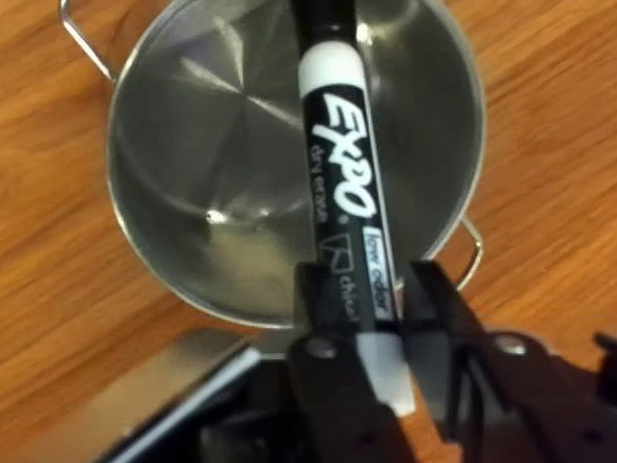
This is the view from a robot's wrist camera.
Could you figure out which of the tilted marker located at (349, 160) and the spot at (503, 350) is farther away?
the tilted marker located at (349, 160)

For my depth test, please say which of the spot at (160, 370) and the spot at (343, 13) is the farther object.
the spot at (343, 13)

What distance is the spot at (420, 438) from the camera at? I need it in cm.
around 32.8 cm

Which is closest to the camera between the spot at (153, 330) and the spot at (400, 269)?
the spot at (400, 269)

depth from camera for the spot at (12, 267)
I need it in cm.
around 24.7 cm

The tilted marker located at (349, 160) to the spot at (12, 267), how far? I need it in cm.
around 12.7 cm

